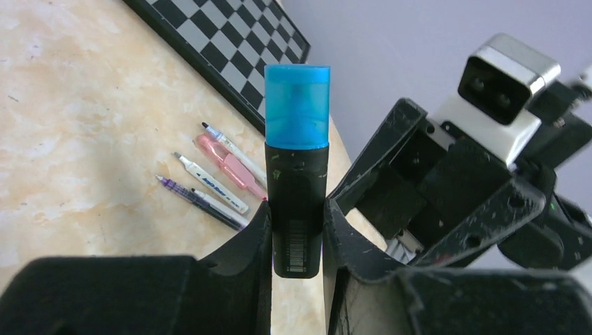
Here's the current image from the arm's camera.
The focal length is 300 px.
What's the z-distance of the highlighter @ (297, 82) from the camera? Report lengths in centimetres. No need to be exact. About 11 centimetres.
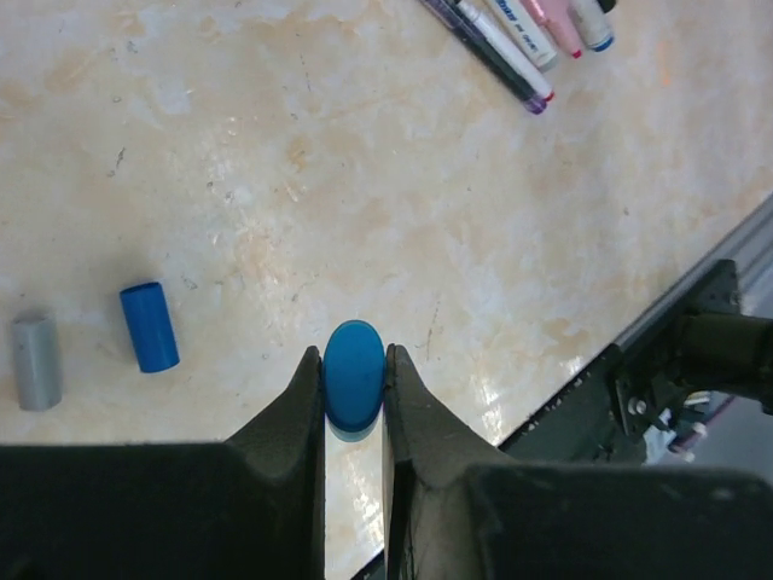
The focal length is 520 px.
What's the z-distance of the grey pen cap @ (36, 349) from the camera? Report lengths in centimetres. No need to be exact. About 17 centimetres.
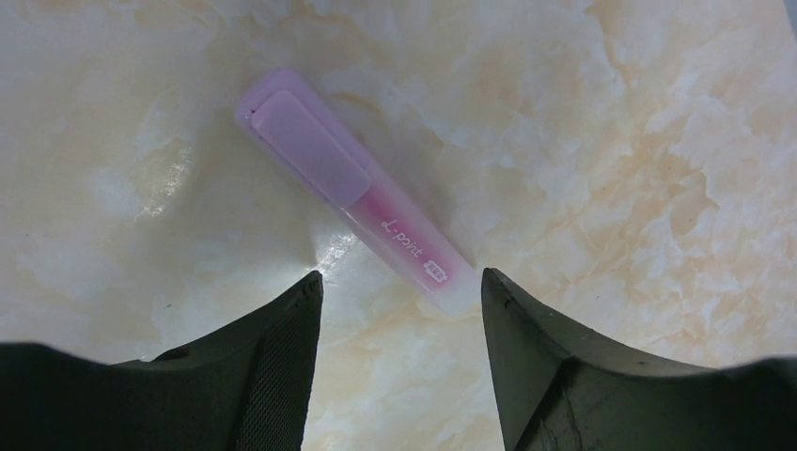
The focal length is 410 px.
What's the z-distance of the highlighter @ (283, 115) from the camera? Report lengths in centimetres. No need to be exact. About 12 centimetres.
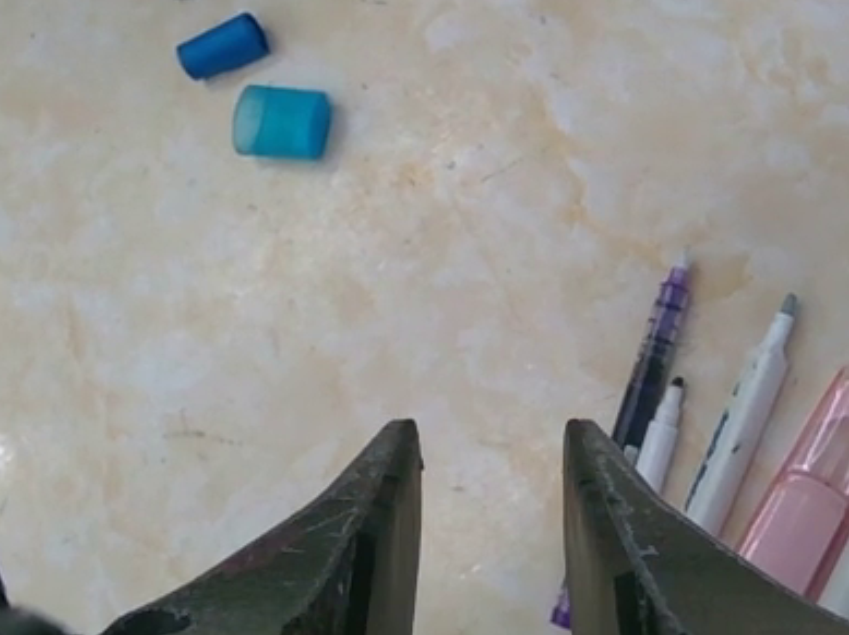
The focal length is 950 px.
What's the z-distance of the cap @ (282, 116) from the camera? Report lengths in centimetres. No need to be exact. About 34 centimetres.
